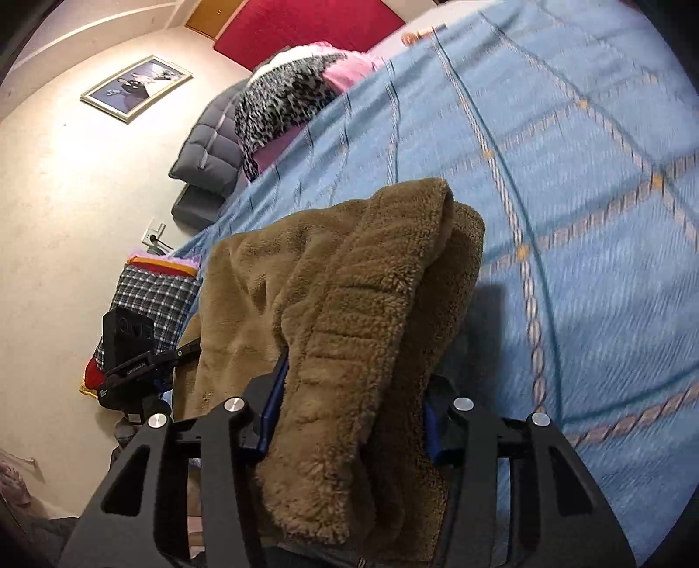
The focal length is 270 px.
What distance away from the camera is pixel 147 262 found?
0.909 meters

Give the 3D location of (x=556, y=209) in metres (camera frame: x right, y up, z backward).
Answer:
(0.153, 0.056, -0.146)

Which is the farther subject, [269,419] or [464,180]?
[464,180]

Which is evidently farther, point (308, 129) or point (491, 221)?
point (308, 129)

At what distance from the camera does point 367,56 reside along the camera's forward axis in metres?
1.434

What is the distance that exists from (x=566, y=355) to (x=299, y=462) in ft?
0.463

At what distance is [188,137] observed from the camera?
130.0 centimetres

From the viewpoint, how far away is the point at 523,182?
17.7 centimetres

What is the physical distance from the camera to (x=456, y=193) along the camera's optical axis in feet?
0.766

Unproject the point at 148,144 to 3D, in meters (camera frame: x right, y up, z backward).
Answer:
(-1.345, 0.960, -1.256)

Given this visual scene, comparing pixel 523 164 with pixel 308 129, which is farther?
pixel 308 129

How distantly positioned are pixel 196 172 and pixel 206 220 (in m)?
0.291

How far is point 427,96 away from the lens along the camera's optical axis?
34.3 cm

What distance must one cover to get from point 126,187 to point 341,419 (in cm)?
177.1

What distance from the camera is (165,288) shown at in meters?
0.805

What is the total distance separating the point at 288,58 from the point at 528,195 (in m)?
1.736

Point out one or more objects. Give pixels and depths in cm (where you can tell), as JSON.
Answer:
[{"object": "dark duvet", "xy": [209, 148], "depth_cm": 134.7}, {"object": "bedspread", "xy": [568, 174]}]

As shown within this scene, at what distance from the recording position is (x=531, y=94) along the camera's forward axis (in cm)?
19.0
